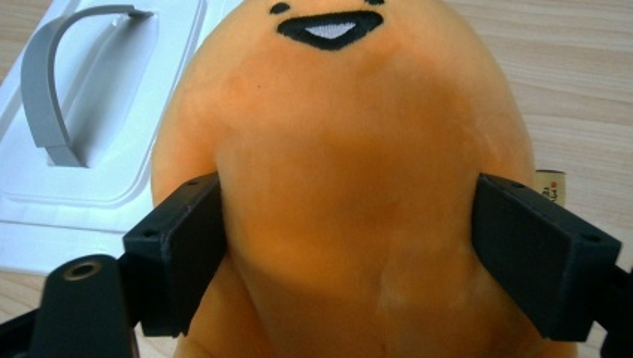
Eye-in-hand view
Measured from the camera, the white lid at (120,170) is 19.6 cm away.
Compared with the orange plush toy at (351,170), the grey handle at (48,82) is farther from the lens by 8.3 cm.
The Euclidean distance from the orange plush toy at (351,170) to the white lid at (120,170) measures 16.8 cm.
Pixel (185,264) and the grey handle at (48,82) are 17.0 cm apart.
The camera is separated from pixel (447,54) by 9.4 cm.
Seen from the camera, pixel (306,30) lies further off than pixel (185,264) by about 2.8 cm.
Pixel (264,223) is at a depth of 9.0 cm.
